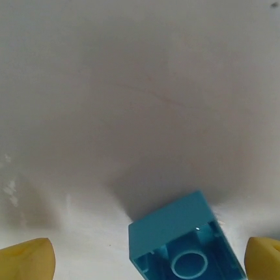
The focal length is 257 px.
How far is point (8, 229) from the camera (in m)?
0.102
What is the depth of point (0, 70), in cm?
8.1
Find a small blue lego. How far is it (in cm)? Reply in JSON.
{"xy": [187, 257], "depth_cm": 9.0}
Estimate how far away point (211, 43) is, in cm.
8.4
